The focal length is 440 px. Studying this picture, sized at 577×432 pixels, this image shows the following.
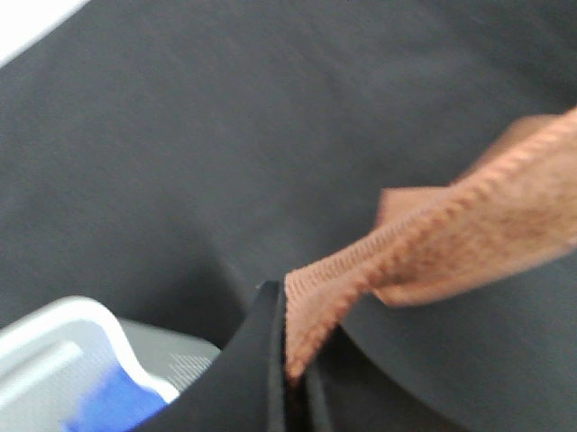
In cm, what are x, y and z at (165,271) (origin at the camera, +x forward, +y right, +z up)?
(47.6, -12.9, -8.0)

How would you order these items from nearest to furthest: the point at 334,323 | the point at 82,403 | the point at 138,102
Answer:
the point at 334,323
the point at 82,403
the point at 138,102

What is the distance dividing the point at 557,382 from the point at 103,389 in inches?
15.21

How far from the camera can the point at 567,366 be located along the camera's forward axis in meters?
0.376

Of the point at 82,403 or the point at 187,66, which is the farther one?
the point at 187,66

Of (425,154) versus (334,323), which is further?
(425,154)

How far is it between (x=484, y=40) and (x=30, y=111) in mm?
558

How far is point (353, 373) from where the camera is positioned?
0.075 metres

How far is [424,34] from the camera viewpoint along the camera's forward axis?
497 millimetres

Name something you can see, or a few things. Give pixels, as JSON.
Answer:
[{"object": "towel", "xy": [451, 233]}]

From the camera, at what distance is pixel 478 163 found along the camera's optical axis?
44.1 centimetres

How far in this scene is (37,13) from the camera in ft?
1.995

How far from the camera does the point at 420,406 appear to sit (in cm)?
6.5

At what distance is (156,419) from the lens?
0.061 metres

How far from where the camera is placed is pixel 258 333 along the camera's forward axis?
0.290 feet

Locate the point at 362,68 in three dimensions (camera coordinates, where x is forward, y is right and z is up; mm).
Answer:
(500, 85, 143)

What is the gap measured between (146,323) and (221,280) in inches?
3.48

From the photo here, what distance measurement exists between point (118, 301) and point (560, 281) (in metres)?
0.428
